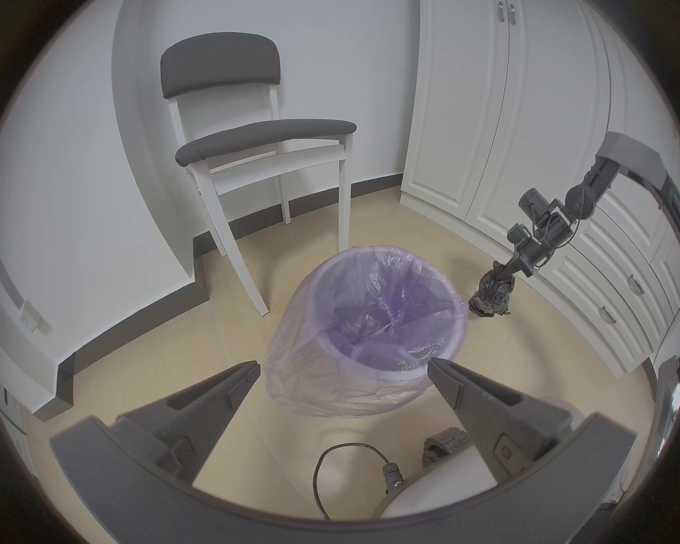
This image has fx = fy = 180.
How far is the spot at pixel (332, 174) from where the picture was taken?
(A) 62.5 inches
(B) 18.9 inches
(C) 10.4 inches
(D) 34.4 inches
D

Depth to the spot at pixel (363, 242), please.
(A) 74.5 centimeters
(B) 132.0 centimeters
A

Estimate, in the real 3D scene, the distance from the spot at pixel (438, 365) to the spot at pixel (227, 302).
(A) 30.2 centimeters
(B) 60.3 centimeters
B

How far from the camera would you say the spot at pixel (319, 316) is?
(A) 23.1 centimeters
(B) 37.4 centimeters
A

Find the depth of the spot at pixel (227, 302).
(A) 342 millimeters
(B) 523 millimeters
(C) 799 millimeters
B

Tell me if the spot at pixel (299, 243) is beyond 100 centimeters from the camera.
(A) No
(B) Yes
A

